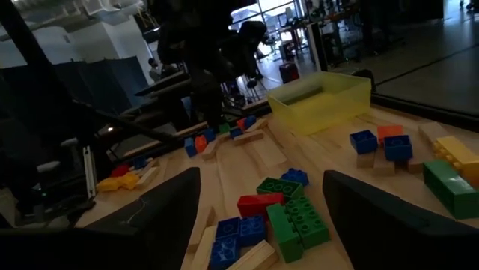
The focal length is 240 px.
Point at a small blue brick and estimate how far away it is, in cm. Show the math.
Location: (363, 139)
Endpoints: (352, 145), (376, 139)
Apparent size = √((376 - 352)² + (145 - 139)²) = 25 px
Real size ≈ 3.6 cm
Distance = focal length · real size / apparent size = 240 · 3.6 / 25 = 34.6 cm
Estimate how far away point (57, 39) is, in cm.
409.5
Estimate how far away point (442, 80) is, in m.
2.524
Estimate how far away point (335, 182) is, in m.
0.095
